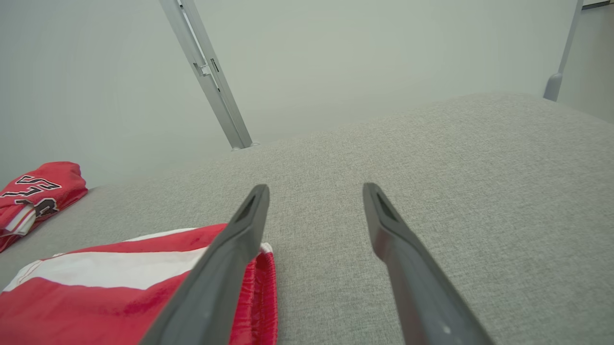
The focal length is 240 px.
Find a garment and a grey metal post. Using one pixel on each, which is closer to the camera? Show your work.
Garment: at (43, 190), depth ≈ 39.7 cm
Grey metal post: at (194, 43), depth ≈ 60.5 cm
Comparison: 39.7 < 60.5
Closer to the camera: garment
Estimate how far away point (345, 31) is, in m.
0.595
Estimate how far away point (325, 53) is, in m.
0.624
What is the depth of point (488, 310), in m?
0.149
